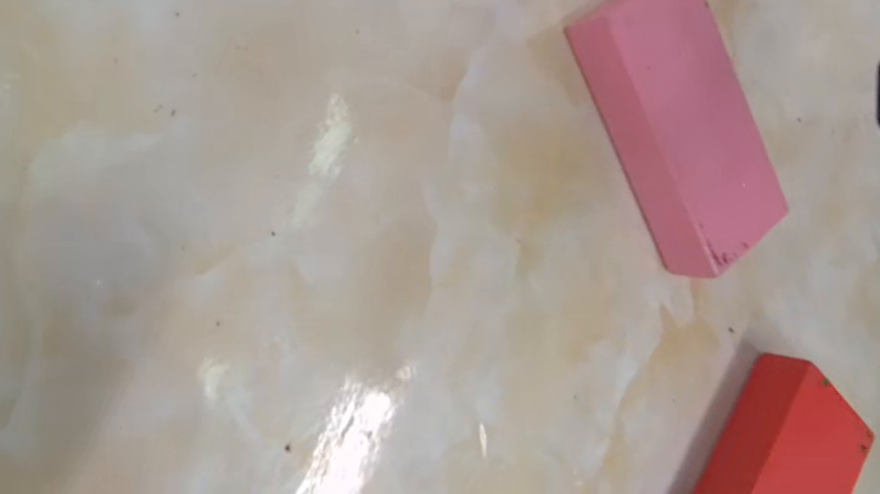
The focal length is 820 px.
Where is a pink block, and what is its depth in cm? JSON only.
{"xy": [648, 49], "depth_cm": 17.4}
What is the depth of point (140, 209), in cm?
13.9
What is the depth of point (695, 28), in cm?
18.0
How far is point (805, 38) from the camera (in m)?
0.219
